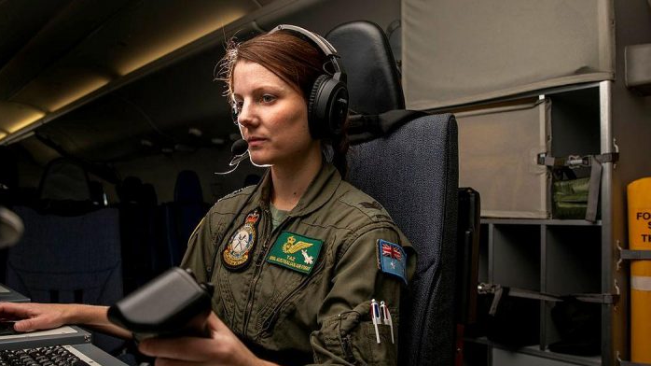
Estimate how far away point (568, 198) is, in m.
2.143
